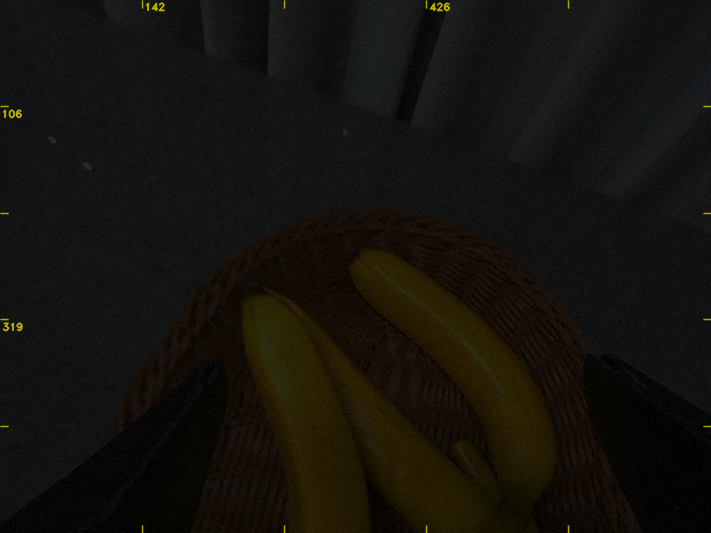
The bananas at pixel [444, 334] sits 20 cm from the gripper's fingertips.
